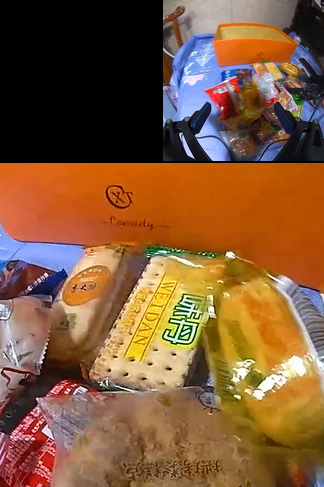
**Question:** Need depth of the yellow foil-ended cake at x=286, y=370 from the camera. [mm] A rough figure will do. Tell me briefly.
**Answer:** About 106 millimeters from the camera.

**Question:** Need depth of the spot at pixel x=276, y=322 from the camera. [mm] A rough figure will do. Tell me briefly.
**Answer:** About 119 millimeters from the camera.

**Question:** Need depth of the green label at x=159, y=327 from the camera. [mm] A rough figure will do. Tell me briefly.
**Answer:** About 173 millimeters from the camera.

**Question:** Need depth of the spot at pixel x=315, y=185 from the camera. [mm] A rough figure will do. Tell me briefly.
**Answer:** About 130 millimeters from the camera.

